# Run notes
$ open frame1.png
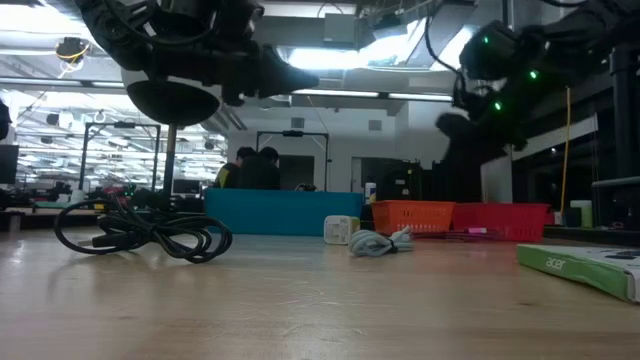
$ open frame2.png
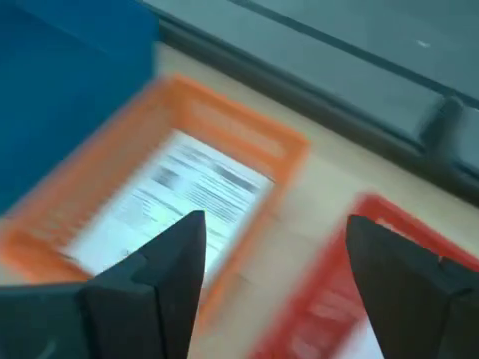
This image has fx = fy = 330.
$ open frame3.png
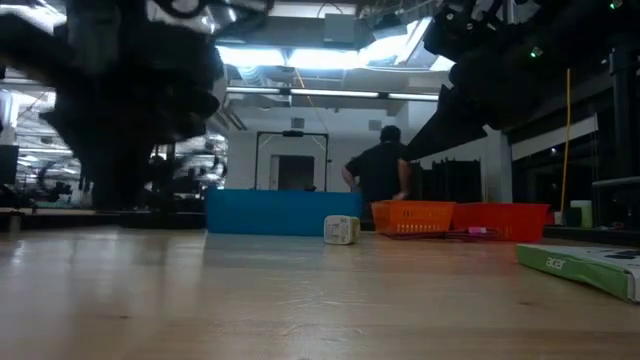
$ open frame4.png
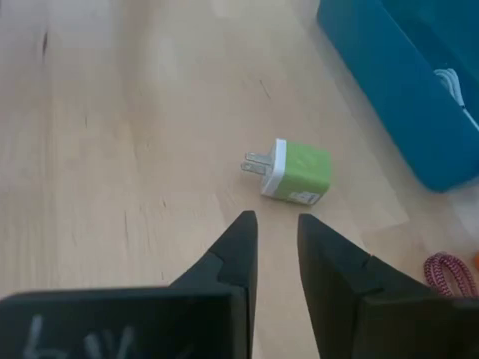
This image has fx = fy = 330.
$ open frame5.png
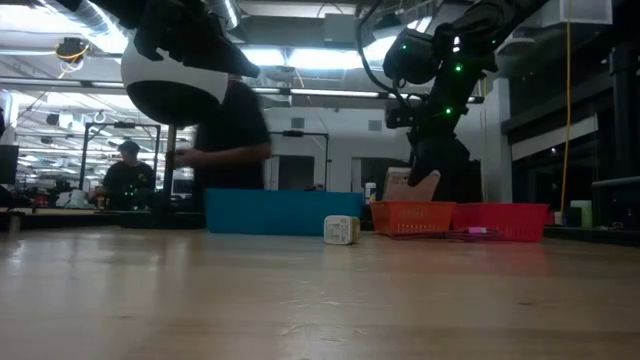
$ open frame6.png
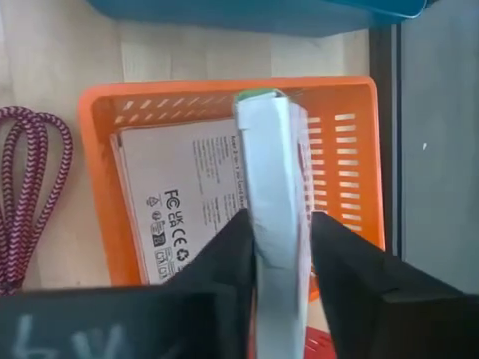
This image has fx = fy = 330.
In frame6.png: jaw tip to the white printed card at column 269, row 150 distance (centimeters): 4
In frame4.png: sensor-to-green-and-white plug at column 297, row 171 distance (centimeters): 20
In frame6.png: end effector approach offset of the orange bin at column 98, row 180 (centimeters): 1
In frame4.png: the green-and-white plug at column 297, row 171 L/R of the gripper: right
